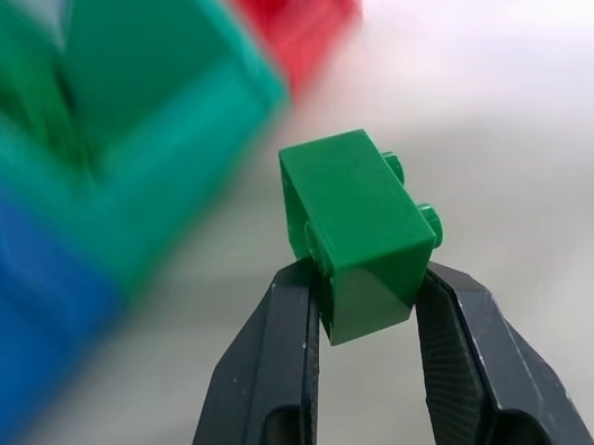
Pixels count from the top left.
longest dimension the green block
A: 4.4 cm B: 8.1 cm
A
